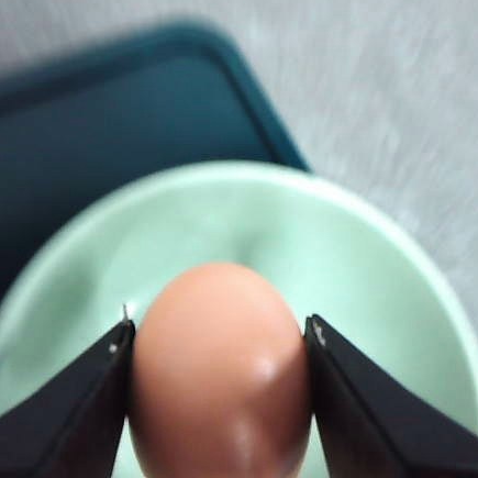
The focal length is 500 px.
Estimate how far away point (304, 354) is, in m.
0.11
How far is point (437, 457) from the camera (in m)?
0.07
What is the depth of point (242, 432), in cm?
10.0
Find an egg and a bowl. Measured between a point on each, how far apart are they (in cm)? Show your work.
Egg: pixel (221, 373), depth ≈ 10.3 cm
Bowl: pixel (386, 281), depth ≈ 16.0 cm
Difference in the image plane ≈ 5.4 cm
Depth difference = 16.0 - 10.3 = 5.7 cm
Distance = sqrt(difference in the image plane^2 + depth difference^2) = sqrt(5.4^2 + 5.7^2) = 7.9 cm
